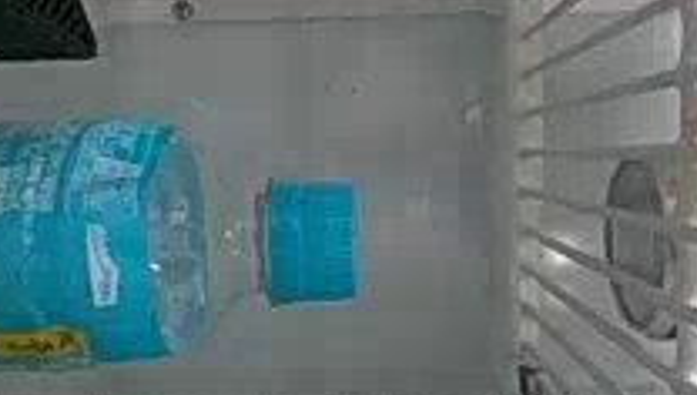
Quick one: the spot at pixel 152,118 nearer the lens than the spot at pixel 1,346?
Answer: nope
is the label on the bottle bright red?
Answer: no, it's mostly blue
Is the distance from the camera to the blue-capped bottle at 31,232 greater than the distance to the spot at pixel 444,48?
Answer: nope
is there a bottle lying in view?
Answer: yes, on the left
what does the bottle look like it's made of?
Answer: it looks like it's made of clear plastic.
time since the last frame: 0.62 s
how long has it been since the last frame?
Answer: it's been 0.62 s since the last frame.
